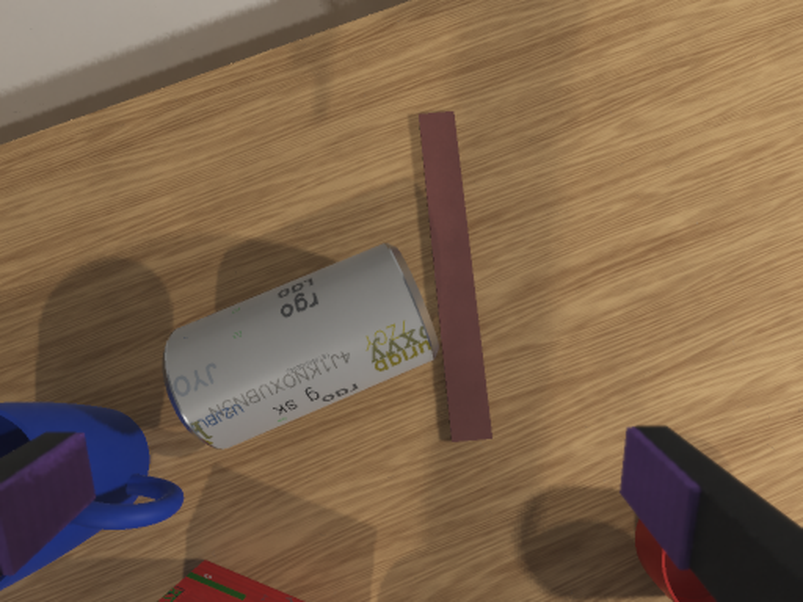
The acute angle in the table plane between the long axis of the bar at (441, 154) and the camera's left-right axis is 85 degrees.
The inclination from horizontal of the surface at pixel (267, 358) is 8 degrees.
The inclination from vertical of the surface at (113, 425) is 7 degrees.
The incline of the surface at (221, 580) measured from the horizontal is 90 degrees.
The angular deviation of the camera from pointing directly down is 10 degrees.
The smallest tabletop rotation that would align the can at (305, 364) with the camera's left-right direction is 23 degrees.
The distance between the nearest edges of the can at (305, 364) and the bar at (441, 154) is 0.010 metres.
